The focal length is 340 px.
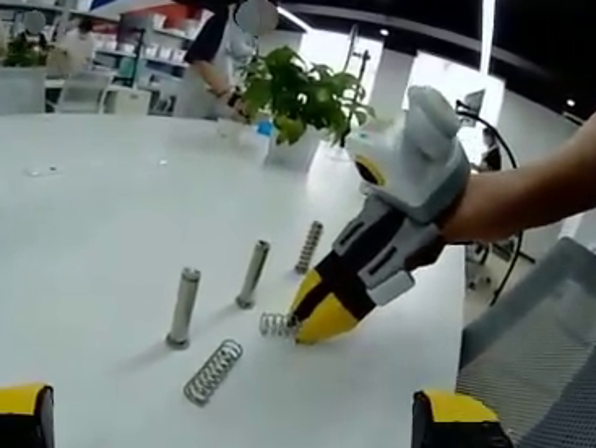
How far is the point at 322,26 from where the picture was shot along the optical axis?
17.070ft

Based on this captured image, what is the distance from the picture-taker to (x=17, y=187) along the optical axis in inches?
13.19

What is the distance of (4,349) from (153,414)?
0.105 metres

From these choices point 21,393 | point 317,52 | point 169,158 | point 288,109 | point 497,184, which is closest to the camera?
point 21,393

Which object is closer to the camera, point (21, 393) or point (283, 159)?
point (21, 393)

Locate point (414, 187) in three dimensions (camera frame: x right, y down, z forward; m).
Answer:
(0.077, -0.024, 0.213)

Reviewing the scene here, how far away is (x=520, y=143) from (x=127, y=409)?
5533 mm

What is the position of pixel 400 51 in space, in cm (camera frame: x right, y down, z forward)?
(173.4, -274.1, 482.8)

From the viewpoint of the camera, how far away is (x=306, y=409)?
0.195 m

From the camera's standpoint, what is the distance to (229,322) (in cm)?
25.5

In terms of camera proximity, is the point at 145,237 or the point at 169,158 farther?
the point at 169,158

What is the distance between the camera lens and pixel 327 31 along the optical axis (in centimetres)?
521.0

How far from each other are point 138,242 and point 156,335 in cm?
13.9

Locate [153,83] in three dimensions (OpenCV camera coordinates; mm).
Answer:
(-2042, -2093, 4378)

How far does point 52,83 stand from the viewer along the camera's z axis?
2.183 metres

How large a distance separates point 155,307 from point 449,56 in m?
5.648

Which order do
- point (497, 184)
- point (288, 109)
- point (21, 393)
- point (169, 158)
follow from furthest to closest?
point (288, 109) > point (169, 158) > point (497, 184) > point (21, 393)

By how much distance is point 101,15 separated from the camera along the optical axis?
3671 mm

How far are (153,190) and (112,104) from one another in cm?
279.1

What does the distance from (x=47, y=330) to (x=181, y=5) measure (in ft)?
19.062

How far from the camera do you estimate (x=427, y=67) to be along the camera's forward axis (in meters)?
4.734

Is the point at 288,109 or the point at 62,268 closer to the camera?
the point at 62,268

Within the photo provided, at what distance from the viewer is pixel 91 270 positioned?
25.0 centimetres
